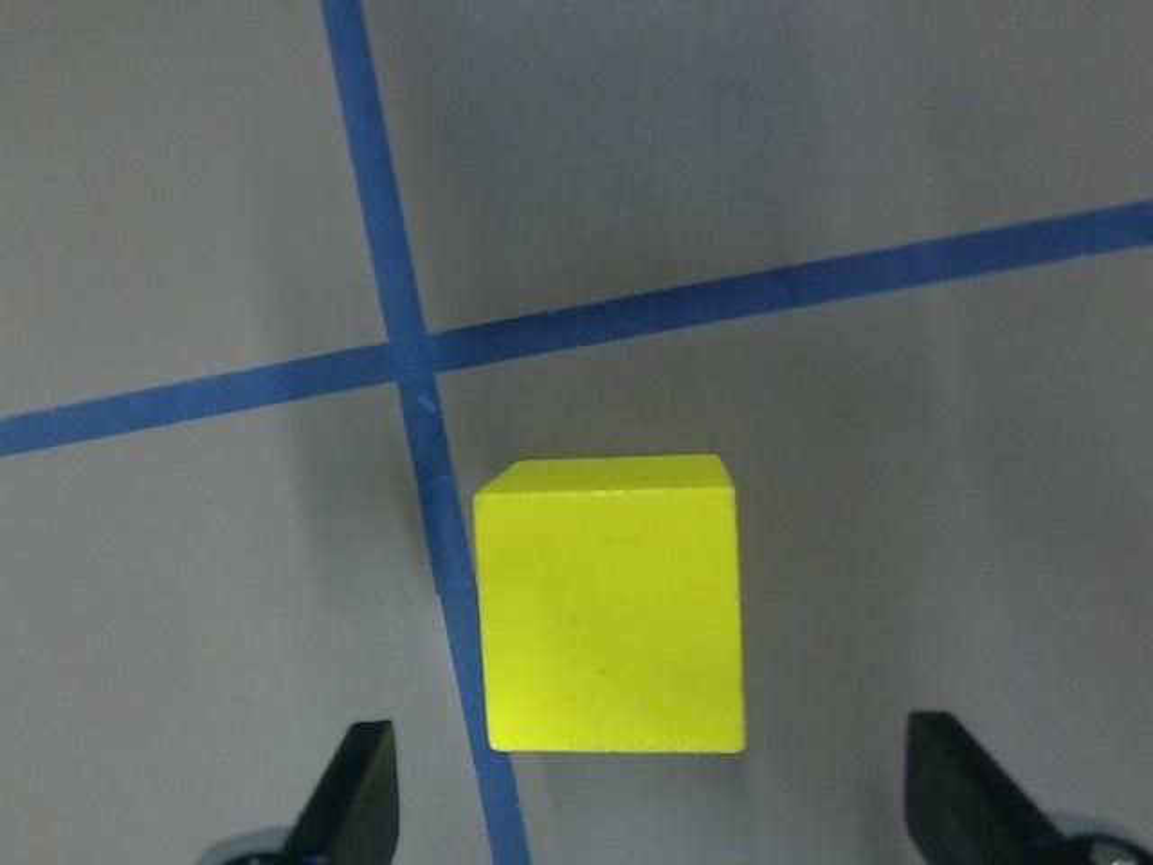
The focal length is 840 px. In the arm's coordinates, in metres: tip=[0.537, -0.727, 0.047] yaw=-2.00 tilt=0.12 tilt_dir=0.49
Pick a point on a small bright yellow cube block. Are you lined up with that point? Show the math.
Small bright yellow cube block: at (606, 557)
Spot straight below the gripper: (646, 735)
Offset right in the picture ≈ -0.007 m
Offset up in the picture ≈ 0.035 m
Picture right, in the arm's axes = (cos(yaw), sin(yaw)) = (cos(-2.00), sin(-2.00)) = (-0.416, -0.909)
Picture up, in the arm's axes = (-sin(yaw), cos(yaw)) = (0.909, -0.416)
Move = offset right × picture right + offset up × picture up = -0.007 × (-0.416, -0.909) + 0.035 × (0.909, -0.416) = (0.035, -0.008) m
New position = tip + move = (0.537, -0.727) + (0.035, -0.008) = (0.572, -0.735) m
Length of the move = √(0.035² + (-0.008)²) = 0.036 m
Lined up (within 0.02 m)? 0.036 ≥ 0.02, so no
